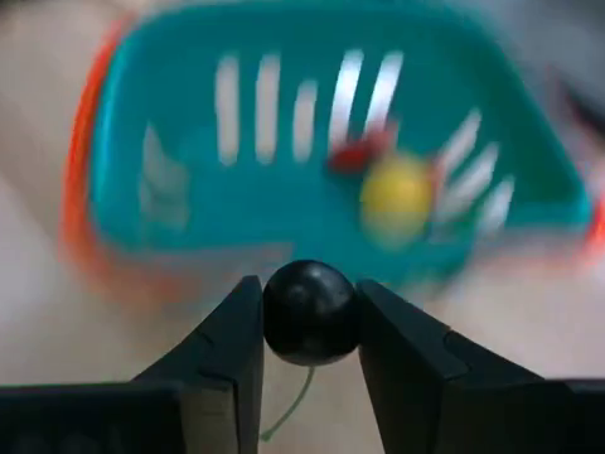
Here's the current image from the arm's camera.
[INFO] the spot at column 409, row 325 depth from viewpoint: 0.08 meters
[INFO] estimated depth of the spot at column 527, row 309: 0.25 meters
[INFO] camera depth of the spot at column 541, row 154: 0.22 meters
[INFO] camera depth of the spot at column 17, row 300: 0.22 meters
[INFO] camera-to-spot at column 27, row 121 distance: 0.28 meters
